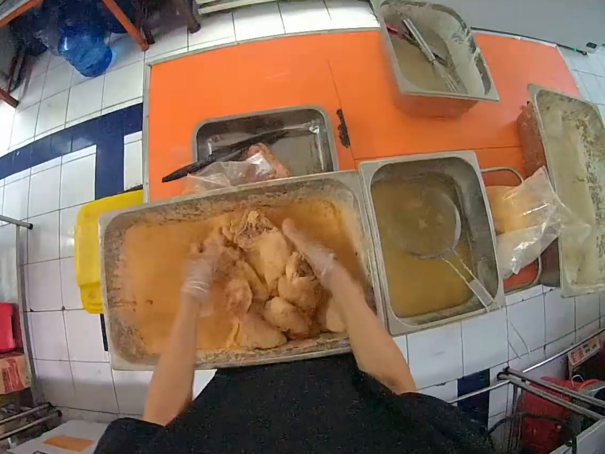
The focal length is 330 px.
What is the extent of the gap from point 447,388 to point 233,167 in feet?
4.780

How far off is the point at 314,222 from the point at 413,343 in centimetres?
102.9

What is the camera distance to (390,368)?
44.3 cm

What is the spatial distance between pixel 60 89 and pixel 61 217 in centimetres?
90.5

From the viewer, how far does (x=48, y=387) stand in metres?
1.286

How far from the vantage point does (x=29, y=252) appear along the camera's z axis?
4.737 ft

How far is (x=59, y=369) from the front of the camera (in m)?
1.348

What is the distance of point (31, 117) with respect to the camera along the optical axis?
5.238 feet

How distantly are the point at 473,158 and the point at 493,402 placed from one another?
143.6 cm

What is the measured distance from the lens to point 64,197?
1.516 metres

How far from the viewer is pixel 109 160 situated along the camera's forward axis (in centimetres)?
156.7

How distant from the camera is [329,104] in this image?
773 millimetres

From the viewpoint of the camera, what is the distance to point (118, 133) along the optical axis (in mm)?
1611

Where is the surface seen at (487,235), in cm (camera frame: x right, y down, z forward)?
(37.6, 1.5, 59.4)

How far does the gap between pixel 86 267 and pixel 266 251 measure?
70.9cm

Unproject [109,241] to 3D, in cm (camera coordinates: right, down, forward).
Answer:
(-37.9, 2.6, 57.4)

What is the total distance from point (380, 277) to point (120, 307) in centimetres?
51.1

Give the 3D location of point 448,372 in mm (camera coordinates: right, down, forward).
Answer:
(737, 692, 1398)
